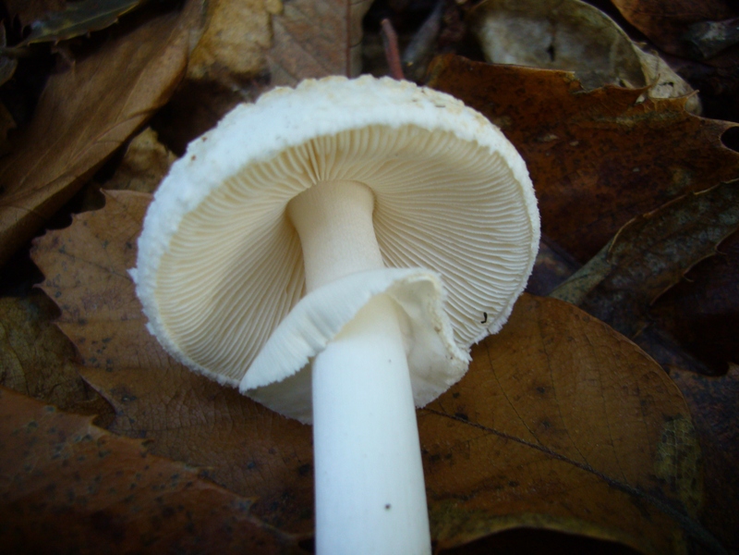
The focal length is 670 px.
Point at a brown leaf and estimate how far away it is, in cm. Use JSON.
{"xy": [163, 380], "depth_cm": 13.6}
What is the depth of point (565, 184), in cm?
16.0
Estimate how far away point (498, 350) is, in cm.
14.1
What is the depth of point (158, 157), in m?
0.161
